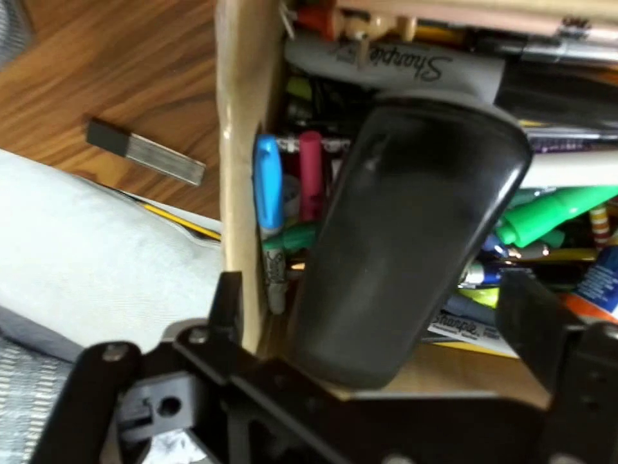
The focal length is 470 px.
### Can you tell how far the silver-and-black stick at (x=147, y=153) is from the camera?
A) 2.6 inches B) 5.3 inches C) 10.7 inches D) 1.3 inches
C) 10.7 inches

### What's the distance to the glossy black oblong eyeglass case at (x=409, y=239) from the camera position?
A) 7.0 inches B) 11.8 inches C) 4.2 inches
A) 7.0 inches

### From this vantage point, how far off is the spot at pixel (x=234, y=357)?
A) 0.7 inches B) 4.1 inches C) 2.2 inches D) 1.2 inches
B) 4.1 inches

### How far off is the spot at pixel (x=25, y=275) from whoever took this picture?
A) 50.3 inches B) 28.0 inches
B) 28.0 inches

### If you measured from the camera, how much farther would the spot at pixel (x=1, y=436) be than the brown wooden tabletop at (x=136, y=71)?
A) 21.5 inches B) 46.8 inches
A) 21.5 inches

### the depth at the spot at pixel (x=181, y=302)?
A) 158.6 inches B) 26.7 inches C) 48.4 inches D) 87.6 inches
B) 26.7 inches

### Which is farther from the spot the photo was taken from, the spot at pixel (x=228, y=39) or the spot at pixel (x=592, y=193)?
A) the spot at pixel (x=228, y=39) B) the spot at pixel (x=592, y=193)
B) the spot at pixel (x=592, y=193)

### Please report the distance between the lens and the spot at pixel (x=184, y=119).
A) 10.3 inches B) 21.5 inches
A) 10.3 inches

